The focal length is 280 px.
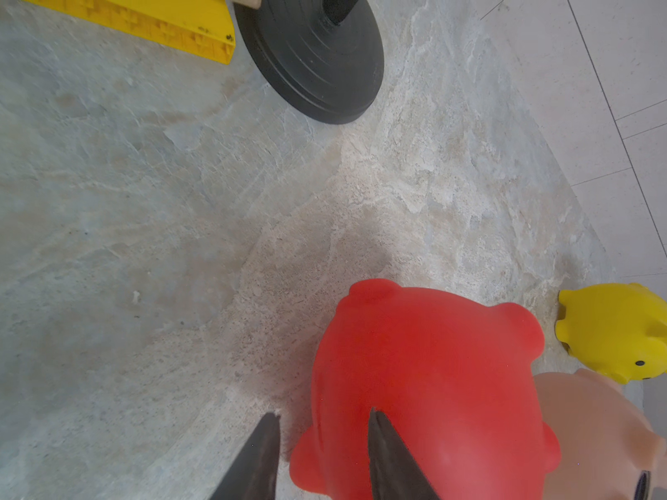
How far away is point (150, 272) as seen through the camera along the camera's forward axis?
0.124 m

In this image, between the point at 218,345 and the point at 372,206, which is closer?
the point at 218,345

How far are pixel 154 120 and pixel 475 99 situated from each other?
0.326 metres

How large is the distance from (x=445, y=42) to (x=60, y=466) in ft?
1.335

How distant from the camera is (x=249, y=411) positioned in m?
0.139

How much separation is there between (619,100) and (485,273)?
1.120ft

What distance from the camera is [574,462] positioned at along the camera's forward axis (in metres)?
0.203

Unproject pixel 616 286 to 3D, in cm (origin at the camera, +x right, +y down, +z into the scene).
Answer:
(35.3, 4.3, 35.7)

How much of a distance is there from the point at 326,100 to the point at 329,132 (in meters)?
0.019

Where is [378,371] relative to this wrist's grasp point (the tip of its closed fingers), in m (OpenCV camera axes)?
(0.019, -0.012, 0.010)

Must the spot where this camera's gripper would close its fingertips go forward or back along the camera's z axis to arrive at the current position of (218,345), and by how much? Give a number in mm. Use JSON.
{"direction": "forward", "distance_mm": 43}

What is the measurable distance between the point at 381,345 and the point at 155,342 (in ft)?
0.325

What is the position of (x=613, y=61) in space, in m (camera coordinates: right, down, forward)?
(0.354, -0.223, 0.377)

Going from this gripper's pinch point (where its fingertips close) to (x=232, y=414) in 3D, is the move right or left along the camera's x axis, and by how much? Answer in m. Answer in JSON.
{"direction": "left", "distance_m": 0.048}

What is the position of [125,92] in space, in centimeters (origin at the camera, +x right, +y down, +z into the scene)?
(-9.6, -6.8, 12.9)

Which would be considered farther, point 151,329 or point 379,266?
point 379,266

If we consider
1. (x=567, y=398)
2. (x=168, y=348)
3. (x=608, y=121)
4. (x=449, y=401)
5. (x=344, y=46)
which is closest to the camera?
(x=449, y=401)

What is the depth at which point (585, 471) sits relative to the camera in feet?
0.652

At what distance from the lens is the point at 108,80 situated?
126mm

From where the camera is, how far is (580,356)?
36.4 centimetres

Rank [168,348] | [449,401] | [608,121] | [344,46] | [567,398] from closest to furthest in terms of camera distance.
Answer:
1. [449,401]
2. [168,348]
3. [344,46]
4. [567,398]
5. [608,121]

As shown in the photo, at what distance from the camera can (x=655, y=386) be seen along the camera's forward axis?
0.640m

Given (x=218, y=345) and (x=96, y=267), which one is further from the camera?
(x=218, y=345)

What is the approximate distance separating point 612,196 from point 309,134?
1.977 ft

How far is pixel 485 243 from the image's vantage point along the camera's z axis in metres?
0.299

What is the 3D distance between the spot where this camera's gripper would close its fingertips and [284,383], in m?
0.066

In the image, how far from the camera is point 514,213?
1.138 feet
